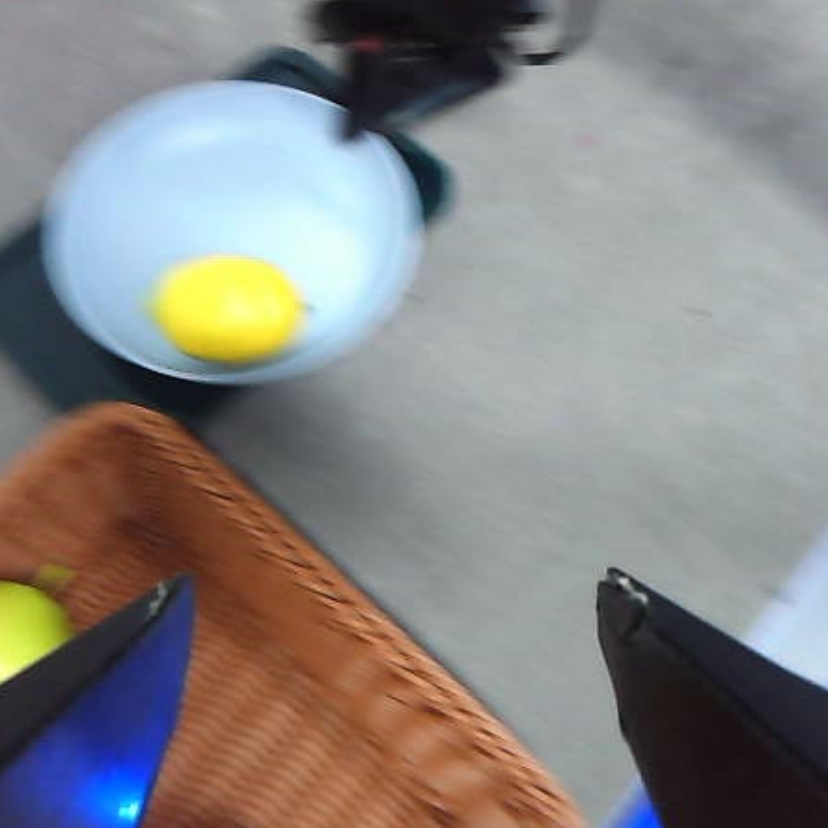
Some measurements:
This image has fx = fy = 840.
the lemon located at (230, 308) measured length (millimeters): 83
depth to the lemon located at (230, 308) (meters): 0.430
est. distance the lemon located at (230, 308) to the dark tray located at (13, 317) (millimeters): 151
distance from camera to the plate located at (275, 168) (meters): 0.535
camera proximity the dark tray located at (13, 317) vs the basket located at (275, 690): basket
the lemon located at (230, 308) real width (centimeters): 5.5
